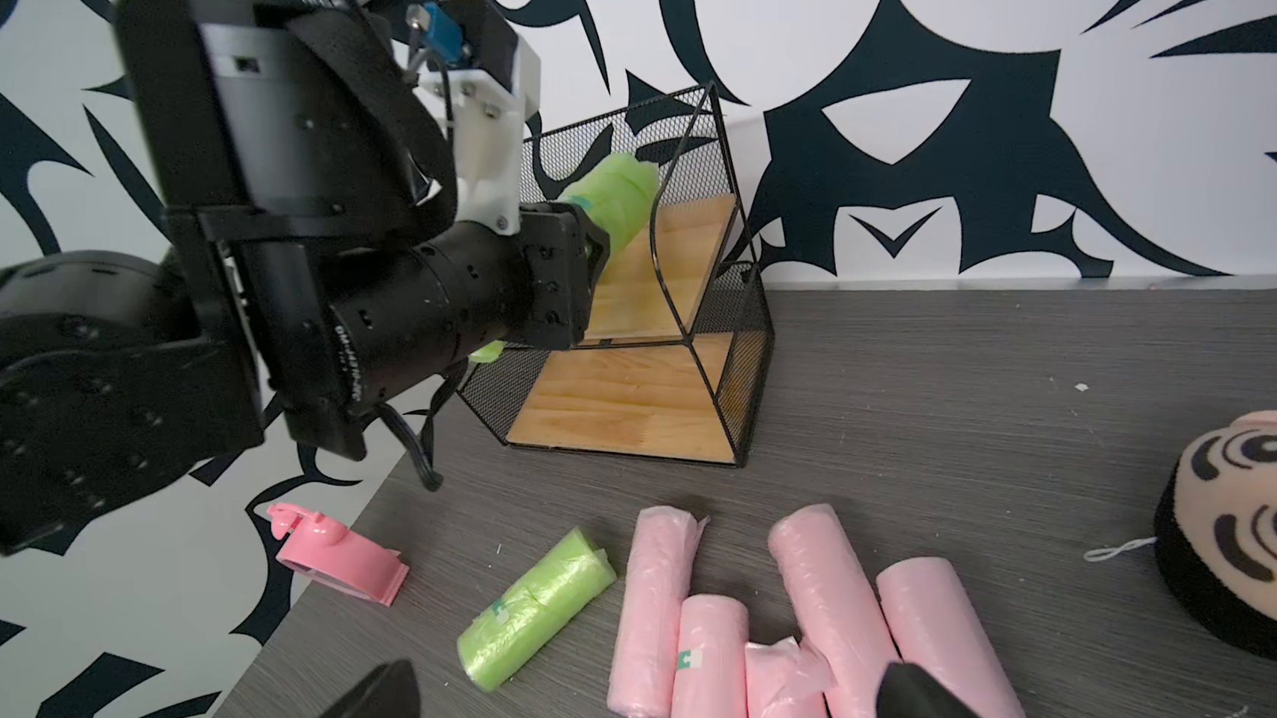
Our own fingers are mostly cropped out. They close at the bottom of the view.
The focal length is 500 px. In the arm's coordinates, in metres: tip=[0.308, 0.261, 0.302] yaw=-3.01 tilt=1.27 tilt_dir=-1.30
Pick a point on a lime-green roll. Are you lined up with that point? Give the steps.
Lime-green roll: at (571, 576)
Where the gripper would land if lowered straight down: below the image
Gap right in the image ≈ -0.178 m
Gap up in the image ≈ 0.162 m
Image right, in the arm's axes = (cos(yaw), sin(yaw)) = (cos(-3.01), sin(-3.01)) = (-0.991, -0.131)
Image up, in the arm's axes = (-sin(yaw), cos(yaw)) = (0.131, -0.991)
Move = gap right * image right + gap up * image up = -0.178 * (-0.991, -0.131) + 0.162 * (0.131, -0.991) = (0.198, -0.137) m
Goal = tip + move = (0.308, 0.261) + (0.198, -0.137) = (0.506, 0.124) m
Distance to move = sqrt(0.198^2 + (-0.137)^2) = 0.241 m
Lined up (within 0.02 m)? 0.241 >= 0.02, so no
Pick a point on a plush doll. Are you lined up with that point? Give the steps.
Plush doll: at (1241, 517)
Where the gripper would land if lowered straight down: below the image
Gap right in the image ≈ 0.217 m
Gap up in the image ≈ 0.104 m
Image right, in the arm's axes = (cos(yaw), sin(yaw)) = (cos(-3.01), sin(-3.01)) = (-0.991, -0.131)
Image up, in the arm's axes = (-sin(yaw), cos(yaw)) = (0.131, -0.991)
Move = gap right * image right + gap up * image up = 0.217 * (-0.991, -0.131) + 0.104 * (0.131, -0.991) = (-0.201, -0.131) m
Goal = tip + move = (0.308, 0.261) + (-0.201, -0.131) = (0.107, 0.130) m
Distance to move = sqrt((-0.201)^2 + (-0.131)^2) = 0.240 m
Lined up (within 0.02 m)? 0.240 >= 0.02, so no
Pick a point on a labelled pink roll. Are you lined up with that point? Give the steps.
Labelled pink roll: at (828, 588)
Where the gripper would land if lowered straight down: below the image
Gap right in the image ≈ 0.019 m
Gap up in the image ≈ 0.121 m
Image right, in the arm's axes = (cos(yaw), sin(yaw)) = (cos(-3.01), sin(-3.01)) = (-0.991, -0.131)
Image up, in the arm's axes = (-sin(yaw), cos(yaw)) = (0.131, -0.991)
Move = gap right * image right + gap up * image up = 0.019 * (-0.991, -0.131) + 0.121 * (0.131, -0.991) = (-0.003, -0.122) m
Goal = tip + move = (0.308, 0.261) + (-0.003, -0.122) = (0.305, 0.139) m
Distance to move = sqrt((-0.003)^2 + (-0.122)^2) = 0.122 m
Lined up (within 0.02 m)? 0.122 >= 0.02, so no
